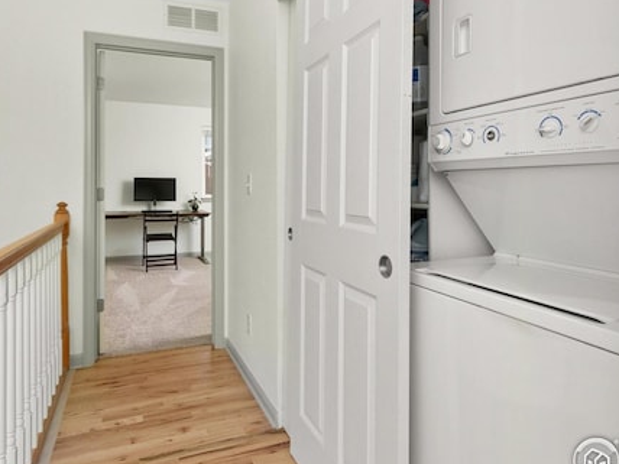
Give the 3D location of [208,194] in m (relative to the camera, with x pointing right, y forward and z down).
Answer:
(-1.69, 6.91, -0.64)

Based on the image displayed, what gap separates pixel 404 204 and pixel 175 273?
5086 millimetres

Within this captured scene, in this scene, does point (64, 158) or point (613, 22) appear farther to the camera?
point (64, 158)

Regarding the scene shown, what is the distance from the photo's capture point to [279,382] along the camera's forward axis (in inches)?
84.1

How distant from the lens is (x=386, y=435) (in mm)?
1227

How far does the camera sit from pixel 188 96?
19.4 feet

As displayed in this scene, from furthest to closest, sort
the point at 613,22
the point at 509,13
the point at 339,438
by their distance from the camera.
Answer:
the point at 339,438, the point at 509,13, the point at 613,22

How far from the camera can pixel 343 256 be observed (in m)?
1.45

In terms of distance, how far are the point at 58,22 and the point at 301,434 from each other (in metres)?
2.85

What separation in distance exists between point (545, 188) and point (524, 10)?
1.39ft

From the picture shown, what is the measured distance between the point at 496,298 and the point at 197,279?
4846 mm

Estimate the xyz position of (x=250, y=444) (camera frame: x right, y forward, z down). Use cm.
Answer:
(-27, 200, 97)

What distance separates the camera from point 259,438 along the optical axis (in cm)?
205

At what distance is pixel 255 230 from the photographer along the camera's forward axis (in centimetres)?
248

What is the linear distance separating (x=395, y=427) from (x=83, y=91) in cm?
273

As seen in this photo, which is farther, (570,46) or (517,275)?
(517,275)

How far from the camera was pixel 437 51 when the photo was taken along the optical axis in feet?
4.03

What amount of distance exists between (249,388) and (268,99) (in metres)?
1.67

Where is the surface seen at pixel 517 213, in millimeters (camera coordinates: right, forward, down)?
(556, 1164, -55)

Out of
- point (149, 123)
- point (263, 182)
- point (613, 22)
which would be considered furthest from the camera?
point (149, 123)

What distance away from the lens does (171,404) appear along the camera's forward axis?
7.64 ft

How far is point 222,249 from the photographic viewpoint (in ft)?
10.2

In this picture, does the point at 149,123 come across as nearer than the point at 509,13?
No
